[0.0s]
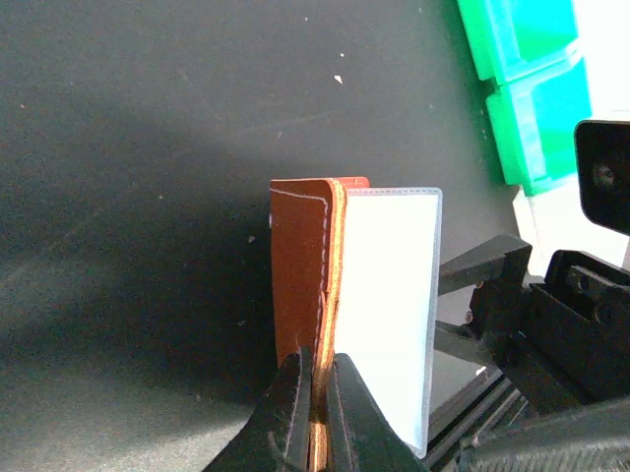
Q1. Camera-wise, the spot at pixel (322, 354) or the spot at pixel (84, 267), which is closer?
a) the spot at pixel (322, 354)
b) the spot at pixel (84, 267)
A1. a

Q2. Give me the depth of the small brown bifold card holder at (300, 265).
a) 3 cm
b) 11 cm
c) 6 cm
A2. b

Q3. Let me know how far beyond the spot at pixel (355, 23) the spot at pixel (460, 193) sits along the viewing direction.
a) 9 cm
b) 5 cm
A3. a

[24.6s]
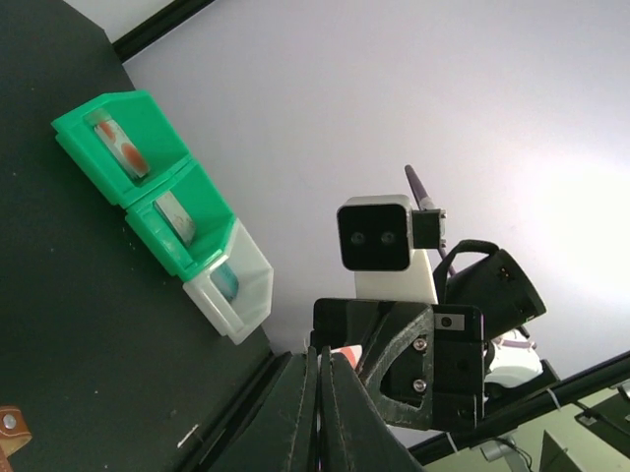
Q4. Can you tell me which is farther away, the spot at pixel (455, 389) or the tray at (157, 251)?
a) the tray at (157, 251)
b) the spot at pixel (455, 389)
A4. a

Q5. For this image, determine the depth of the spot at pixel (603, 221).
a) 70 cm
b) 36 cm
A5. a

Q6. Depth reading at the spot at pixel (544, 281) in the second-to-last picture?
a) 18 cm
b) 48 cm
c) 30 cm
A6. a

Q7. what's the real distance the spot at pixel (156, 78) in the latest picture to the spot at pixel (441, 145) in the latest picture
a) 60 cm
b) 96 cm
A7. a

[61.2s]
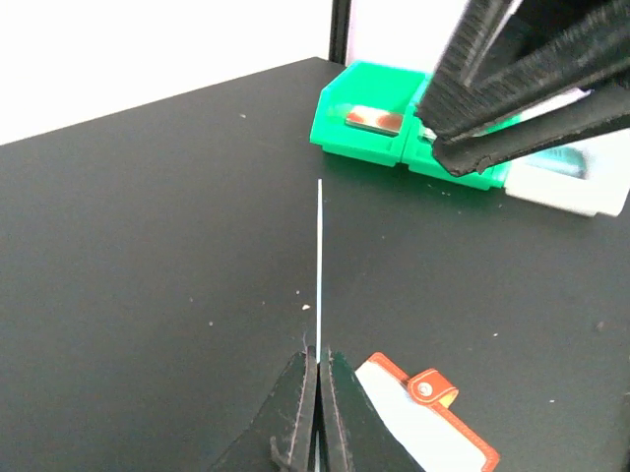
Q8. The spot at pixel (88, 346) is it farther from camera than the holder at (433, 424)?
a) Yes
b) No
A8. a

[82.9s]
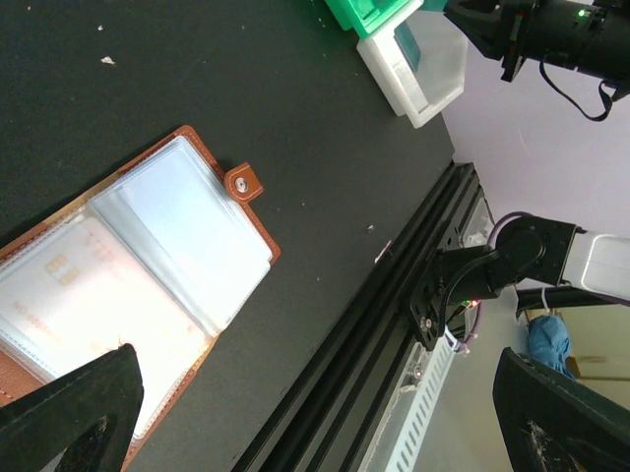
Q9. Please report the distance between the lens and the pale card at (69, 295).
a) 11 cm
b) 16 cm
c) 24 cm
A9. b

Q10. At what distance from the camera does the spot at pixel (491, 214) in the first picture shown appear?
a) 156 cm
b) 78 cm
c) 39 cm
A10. c

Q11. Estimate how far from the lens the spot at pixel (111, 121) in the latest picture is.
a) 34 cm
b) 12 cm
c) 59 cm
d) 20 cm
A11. d

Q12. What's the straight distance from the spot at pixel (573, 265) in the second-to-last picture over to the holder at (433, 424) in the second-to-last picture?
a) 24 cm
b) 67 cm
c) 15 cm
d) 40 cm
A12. a

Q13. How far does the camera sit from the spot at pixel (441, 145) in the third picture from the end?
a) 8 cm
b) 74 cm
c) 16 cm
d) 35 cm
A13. b

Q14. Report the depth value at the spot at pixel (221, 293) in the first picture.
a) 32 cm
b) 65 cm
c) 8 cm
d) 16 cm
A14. d

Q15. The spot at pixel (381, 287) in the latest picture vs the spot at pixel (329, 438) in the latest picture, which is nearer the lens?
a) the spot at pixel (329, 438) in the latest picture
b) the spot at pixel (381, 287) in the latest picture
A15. a

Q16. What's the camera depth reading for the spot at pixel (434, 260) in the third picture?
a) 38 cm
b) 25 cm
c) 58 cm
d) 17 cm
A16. a

